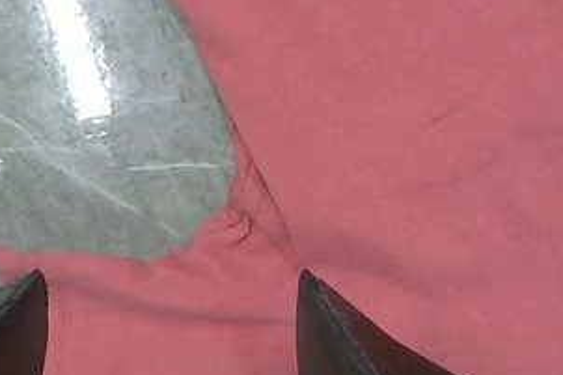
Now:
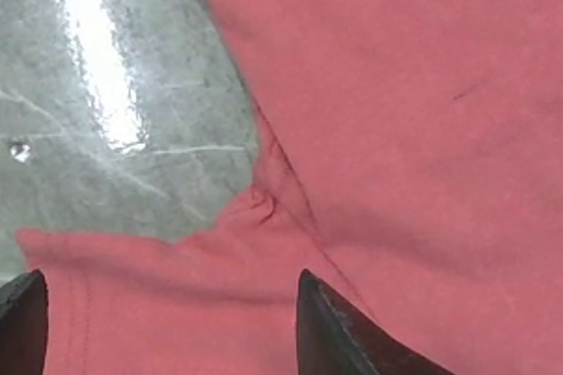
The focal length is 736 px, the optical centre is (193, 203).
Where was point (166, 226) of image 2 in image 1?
[141, 244]
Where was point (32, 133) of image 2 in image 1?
[4, 146]
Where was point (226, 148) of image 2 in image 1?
[202, 165]
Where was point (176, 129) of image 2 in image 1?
[151, 145]
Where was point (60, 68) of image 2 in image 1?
[33, 79]
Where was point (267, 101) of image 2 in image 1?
[244, 120]
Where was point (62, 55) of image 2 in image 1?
[34, 66]
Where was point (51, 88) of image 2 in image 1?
[23, 100]
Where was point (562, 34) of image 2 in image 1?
[538, 59]
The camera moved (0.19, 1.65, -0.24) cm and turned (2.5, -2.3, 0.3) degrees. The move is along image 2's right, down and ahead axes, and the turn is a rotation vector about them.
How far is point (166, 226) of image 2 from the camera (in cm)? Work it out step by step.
Same point in image 1: (141, 244)
Lens distortion: small
Corrected for the turn = (141, 244) rotated by (-2.5, 2.3, -0.3) degrees = (171, 276)
Parallax in y = 276 - 226 = 50 px
Pixels from centre = 276 - 203 = 73 px
Depth = (focal length * move down - pixels from centre * move ahead) / parallax = (736 * 1.65 - 73 * (-0.24)) / 50 = (1214.4 - (-17.52)) / 50 = 1231.92 / 50 = 24.6 cm
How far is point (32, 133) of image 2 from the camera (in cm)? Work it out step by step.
Same point in image 1: (4, 146)
Lens distortion: small
Corrected for the turn = (4, 146) rotated by (-2.5, 2.3, -0.3) degrees = (35, 180)
Parallax in y = 180 - 133 = 47 px
Pixels from centre = 180 - 203 = -23 px
Depth = (focal length * move down - pixels from centre * move ahead) / parallax = (736 * 1.65 - (-23) * (-0.24)) / 47 = (1214.4 - 5.52) / 47 = 1208.88 / 47 = 25.7 cm
